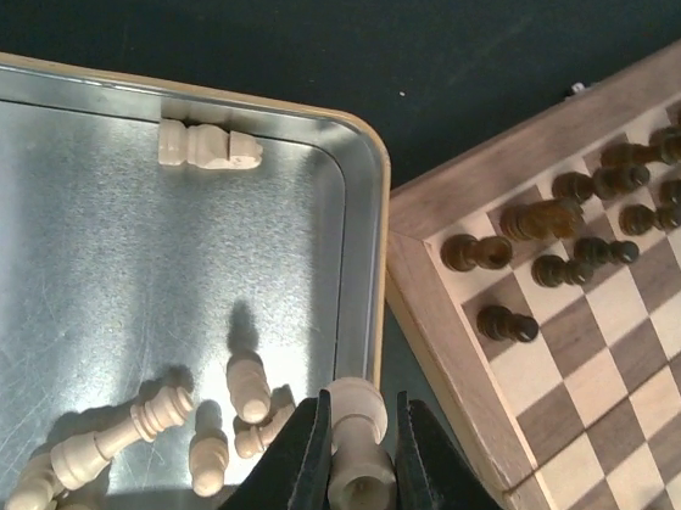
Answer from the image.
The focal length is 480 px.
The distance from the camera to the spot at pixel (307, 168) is 20.9 centimeters.
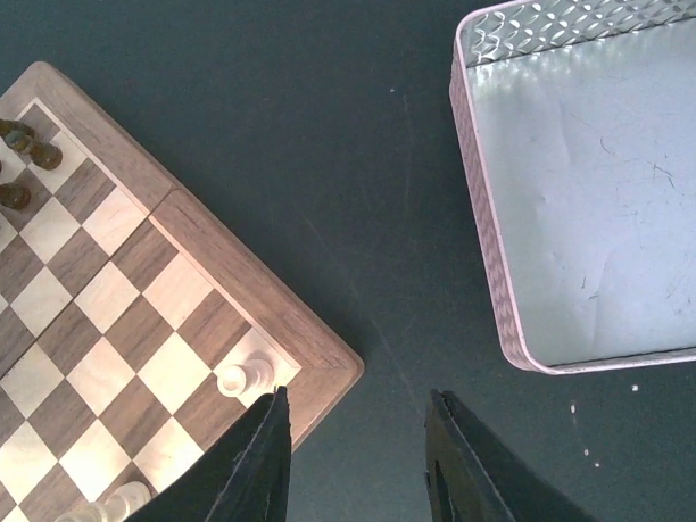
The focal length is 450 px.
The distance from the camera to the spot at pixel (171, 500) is 5.4 centimeters.
